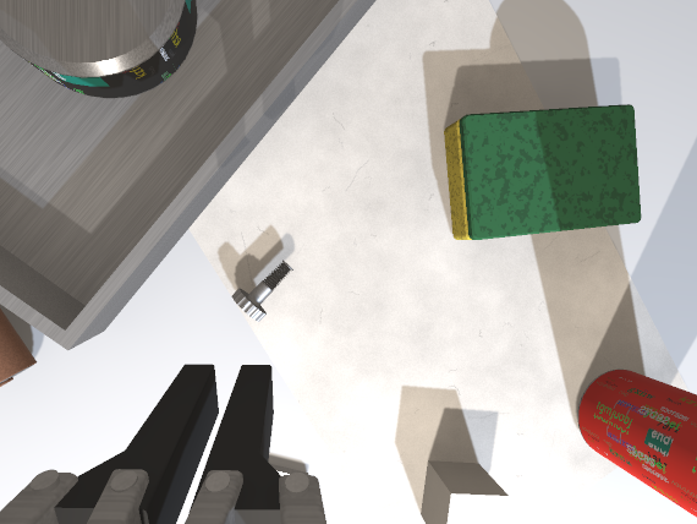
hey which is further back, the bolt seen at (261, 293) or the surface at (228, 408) I'd go with the bolt seen at (261, 293).
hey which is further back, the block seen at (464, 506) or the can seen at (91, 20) I'd go with the block.
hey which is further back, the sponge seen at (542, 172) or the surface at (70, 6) I'd go with the sponge seen at (542, 172).
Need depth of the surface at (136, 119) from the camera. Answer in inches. It's 7.9 inches away.
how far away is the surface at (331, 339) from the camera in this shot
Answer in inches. About 9.0 inches.
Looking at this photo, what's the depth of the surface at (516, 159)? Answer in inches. I'd estimate 8.4 inches.
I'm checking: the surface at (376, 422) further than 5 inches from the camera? Yes
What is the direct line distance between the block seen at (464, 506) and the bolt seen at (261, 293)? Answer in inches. My estimate is 5.8 inches.
